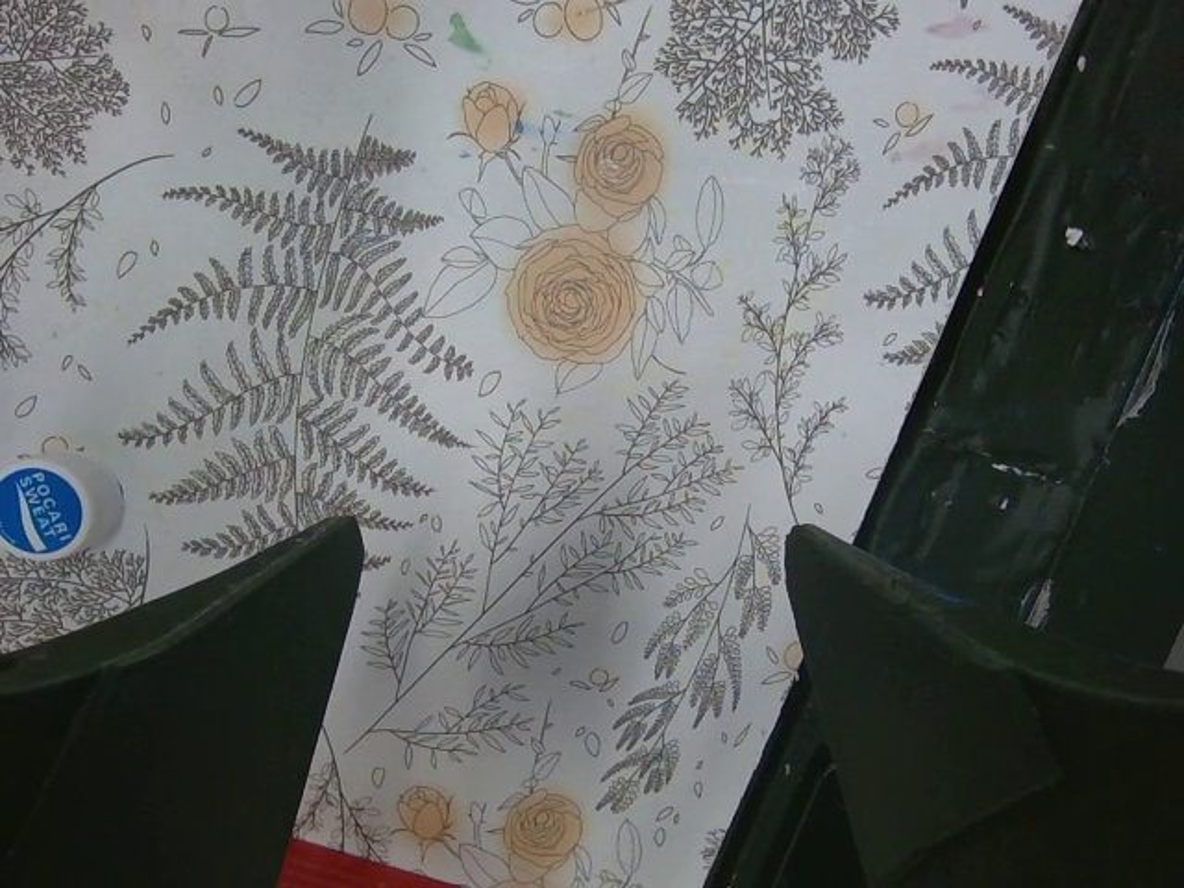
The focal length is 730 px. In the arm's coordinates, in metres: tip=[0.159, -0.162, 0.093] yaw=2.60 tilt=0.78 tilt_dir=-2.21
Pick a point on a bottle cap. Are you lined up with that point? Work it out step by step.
Bottle cap: at (60, 500)
Going straight down, the gripper lands at: (550, 482)
Error right in the image ~ -0.137 m
Error up in the image ~ -0.002 m
Image right, in the arm's axes = (cos(yaw), sin(yaw)) = (cos(2.60), sin(2.60)) = (-0.857, 0.516)
Image up, in the arm's axes = (-sin(yaw), cos(yaw)) = (-0.516, -0.857)
Move = error right * image right + error up * image up = -0.137 * (-0.857, 0.516) + (-0.002) * (-0.516, -0.857) = (0.118, -0.069) m
New position = tip + move = (0.159, -0.162) + (0.118, -0.069) = (0.277, -0.231) m
Distance to move = sqrt(0.118**2 + (-0.069)**2) = 0.137 m
Lined up (within 0.02 m)? 0.137 >= 0.02, so no
